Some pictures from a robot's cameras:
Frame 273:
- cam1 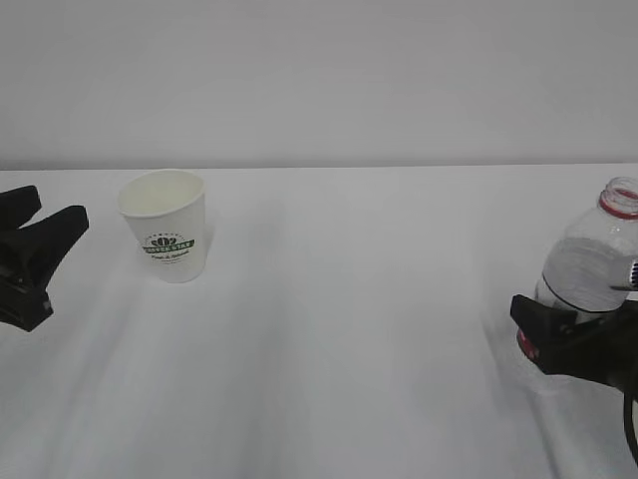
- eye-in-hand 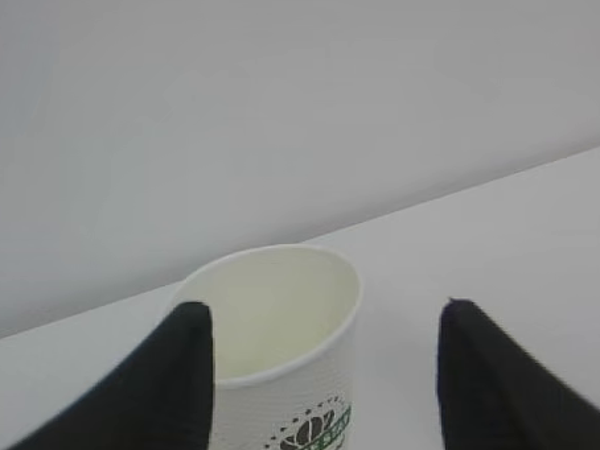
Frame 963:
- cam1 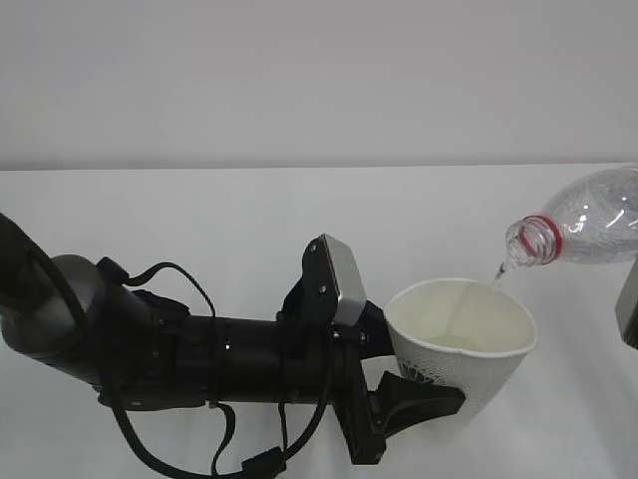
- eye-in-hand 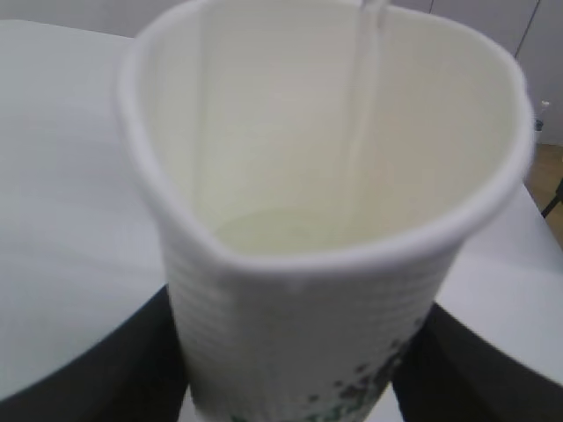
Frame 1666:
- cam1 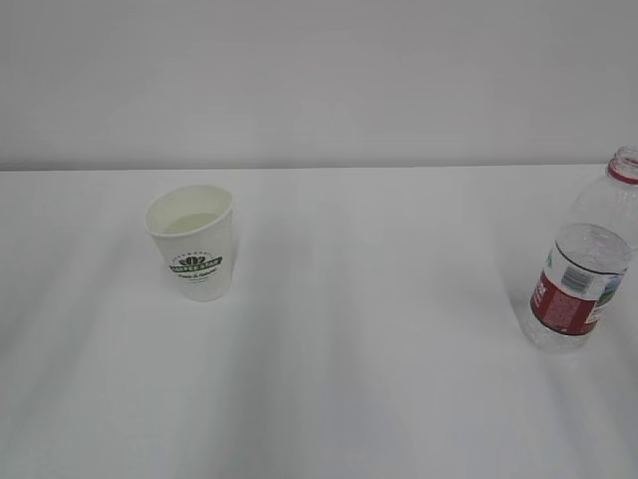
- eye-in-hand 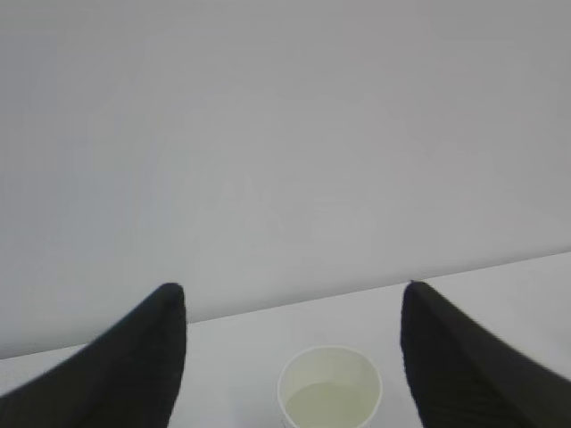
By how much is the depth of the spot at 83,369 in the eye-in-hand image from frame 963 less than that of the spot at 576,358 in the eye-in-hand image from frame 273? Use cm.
31.7 cm

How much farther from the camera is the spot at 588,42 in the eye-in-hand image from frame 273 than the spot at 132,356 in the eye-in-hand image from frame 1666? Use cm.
50.5 cm

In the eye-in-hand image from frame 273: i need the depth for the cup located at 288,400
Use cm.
25.3 cm

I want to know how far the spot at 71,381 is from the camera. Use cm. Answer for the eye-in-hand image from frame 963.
7.2 cm

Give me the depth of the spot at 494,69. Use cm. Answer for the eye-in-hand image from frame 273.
55.9 cm

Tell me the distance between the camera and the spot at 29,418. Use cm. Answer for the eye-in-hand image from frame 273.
39.8 cm

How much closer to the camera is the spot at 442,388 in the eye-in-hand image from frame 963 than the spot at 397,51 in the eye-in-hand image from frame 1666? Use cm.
37.6 cm

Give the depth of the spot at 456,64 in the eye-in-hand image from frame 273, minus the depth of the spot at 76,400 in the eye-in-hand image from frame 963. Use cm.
47.3 cm

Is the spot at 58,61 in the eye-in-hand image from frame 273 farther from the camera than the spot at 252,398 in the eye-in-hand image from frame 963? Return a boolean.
true

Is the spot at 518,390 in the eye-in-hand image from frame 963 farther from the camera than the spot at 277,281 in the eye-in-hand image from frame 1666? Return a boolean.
false

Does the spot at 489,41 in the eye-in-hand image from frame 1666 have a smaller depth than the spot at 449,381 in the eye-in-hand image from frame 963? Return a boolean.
false

